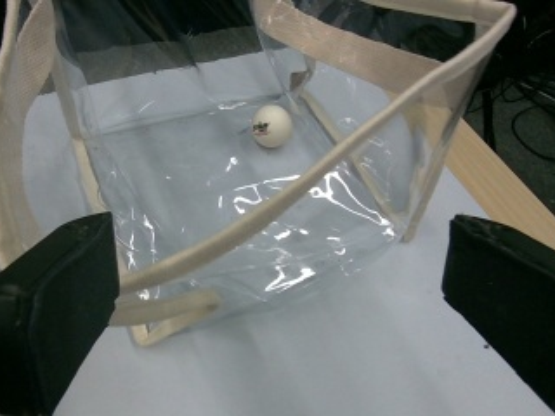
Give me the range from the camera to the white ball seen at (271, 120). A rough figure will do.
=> 0.37 meters.
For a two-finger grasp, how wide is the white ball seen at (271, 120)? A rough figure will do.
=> 0.04 meters.
